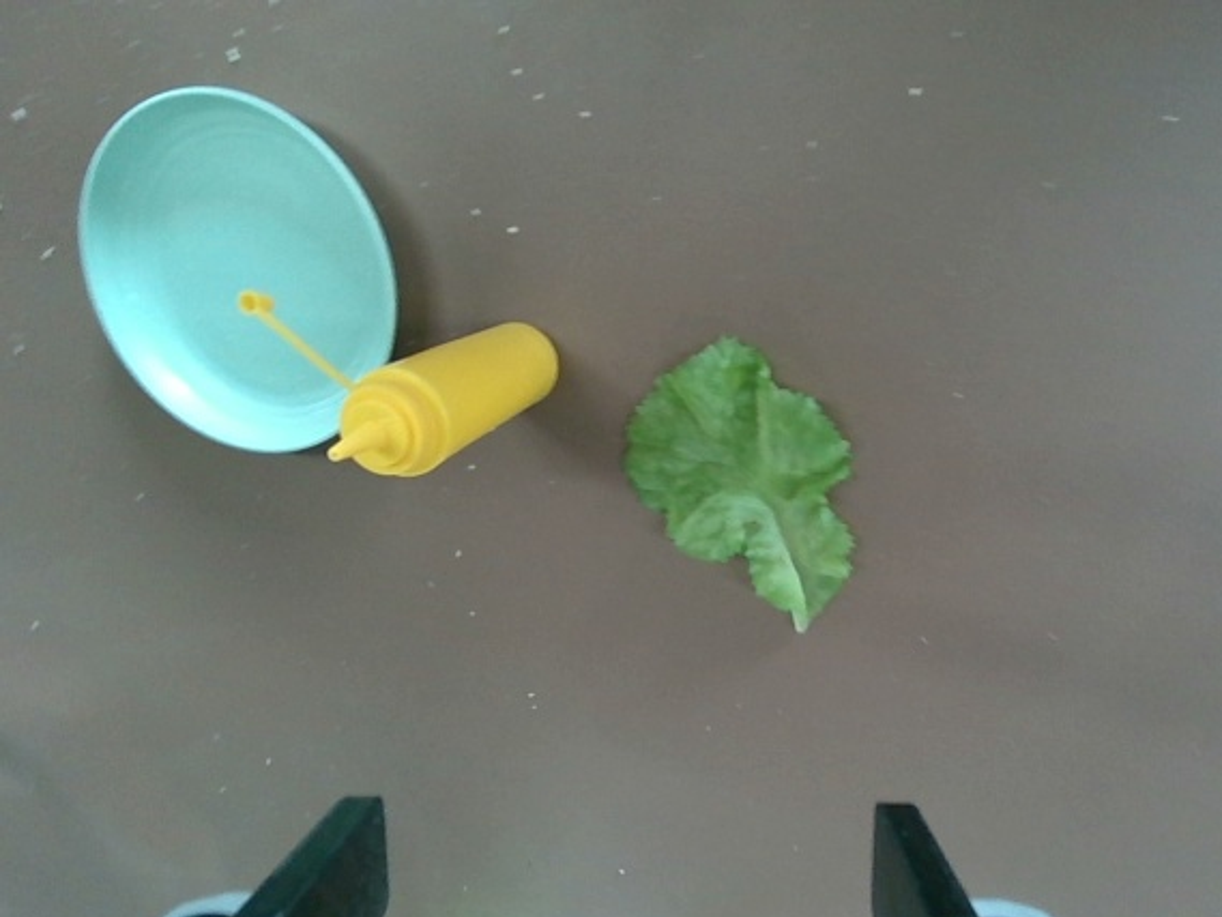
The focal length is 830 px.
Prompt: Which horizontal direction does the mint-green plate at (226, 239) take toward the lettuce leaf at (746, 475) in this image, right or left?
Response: right

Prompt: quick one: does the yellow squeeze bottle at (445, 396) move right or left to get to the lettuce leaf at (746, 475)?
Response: right

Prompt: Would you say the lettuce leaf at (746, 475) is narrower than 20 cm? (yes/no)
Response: Yes

